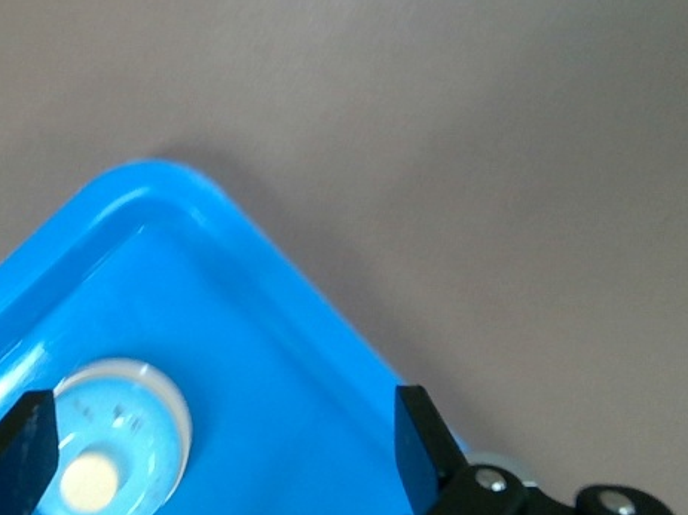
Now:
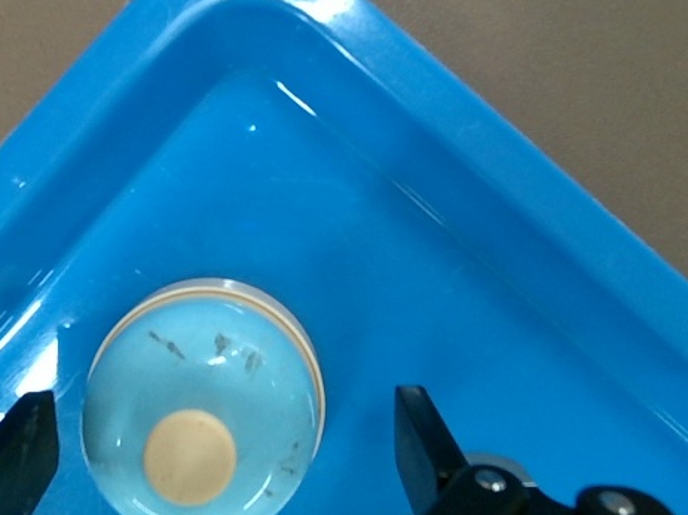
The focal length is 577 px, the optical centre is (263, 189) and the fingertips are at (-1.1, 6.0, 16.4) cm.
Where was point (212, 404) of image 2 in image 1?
[107, 450]
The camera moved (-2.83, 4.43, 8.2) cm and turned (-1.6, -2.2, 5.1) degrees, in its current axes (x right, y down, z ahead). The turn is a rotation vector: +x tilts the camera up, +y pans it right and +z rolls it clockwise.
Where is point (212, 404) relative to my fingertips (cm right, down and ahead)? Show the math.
In image 1: (107, 450)
Lens distortion: small
With the camera's turn undone = (107, 450) rotated by (1.6, 2.2, -5.1) degrees = (155, 440)
Parallax in x = 155 − 212 = -57 px
Pixels from centre = 155 − 263 = -108 px
Depth = (focal length × move right − pixels from centre × move ahead) / parallax = (577 × (-2.83) − (-108) × 8.2) / (-57) = (-1632.91 − (-885.6)) / (-57) = -747.31 / (-57) = 13.1 cm
Right of the camera = (x − centre x) × depth / focal length = (212 − 263) × 13.1 / 577 = -1.2 cm
Down from the camera = (y − centre y) × depth / focal length = (404 − 189) × 13.1 / 577 = 4.9 cm
From the fingertips = (right, down, depth) − fingertips = (-1.2, 4.9, 13.1) − (-1.1, 6.0, 16.4) = (-0.1, -1.1, -3.3) cm
Is that point where the fingertips would close? maybe
